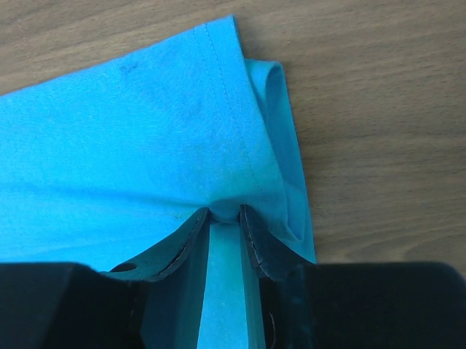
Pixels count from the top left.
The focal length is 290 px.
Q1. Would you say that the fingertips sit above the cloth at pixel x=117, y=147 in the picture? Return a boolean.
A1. False.

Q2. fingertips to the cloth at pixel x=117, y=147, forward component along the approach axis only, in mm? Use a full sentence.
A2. Along the gripper's pointing direction, the cloth at pixel x=117, y=147 lies ahead of the fingertips by 25 millimetres.

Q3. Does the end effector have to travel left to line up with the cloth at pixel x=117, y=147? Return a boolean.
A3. true

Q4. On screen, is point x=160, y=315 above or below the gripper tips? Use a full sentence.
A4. In the image, point x=160, y=315 is below the gripper tips.

